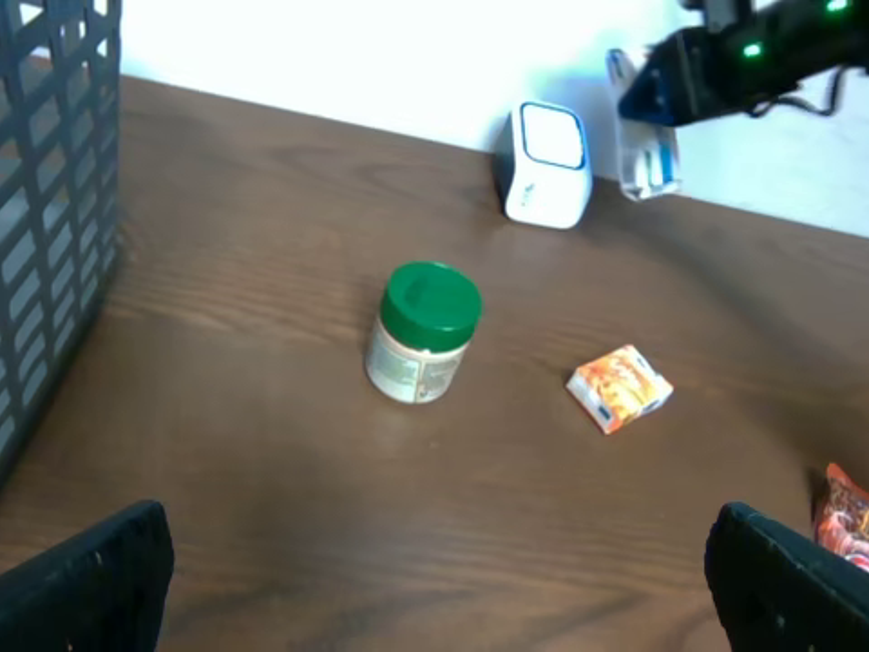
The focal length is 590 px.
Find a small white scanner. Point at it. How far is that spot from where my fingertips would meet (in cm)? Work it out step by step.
Where the fingertips would meet: at (430, 535), depth ≈ 9.5 cm
Small white scanner: at (542, 162), depth ≈ 59.4 cm
Ahead = object depth - fingertip depth = 59.4 - 9.5 = 49.9 cm
Right of the fingertips ≈ 10.8 cm
Down from the fingertips ≈ -20.1 cm
Total distance = sqrt(ahead^2 + right^2 + down^2) = sqrt(49.9^2 + 10.8^2 + (-20.1)^2) = 54.9 cm
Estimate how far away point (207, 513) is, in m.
0.336
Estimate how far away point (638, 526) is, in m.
0.411
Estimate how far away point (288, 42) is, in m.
0.607
